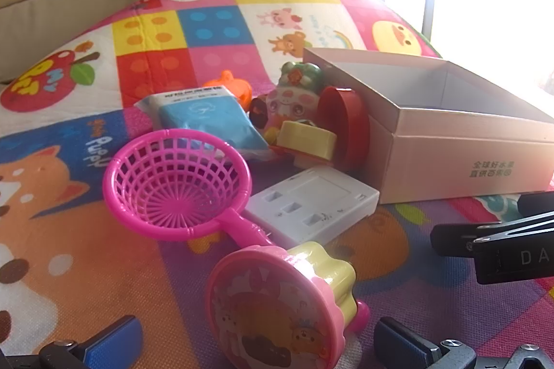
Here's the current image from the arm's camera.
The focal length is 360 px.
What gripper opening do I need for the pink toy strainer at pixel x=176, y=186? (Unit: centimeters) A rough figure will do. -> approximately 8cm
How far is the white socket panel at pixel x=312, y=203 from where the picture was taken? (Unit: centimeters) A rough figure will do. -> approximately 20cm
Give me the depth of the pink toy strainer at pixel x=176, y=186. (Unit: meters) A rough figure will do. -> approximately 0.22m
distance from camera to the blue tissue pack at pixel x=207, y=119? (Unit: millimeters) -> approximately 238mm
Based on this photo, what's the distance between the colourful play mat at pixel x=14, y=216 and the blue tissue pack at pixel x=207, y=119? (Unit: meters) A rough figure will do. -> approximately 0.16m
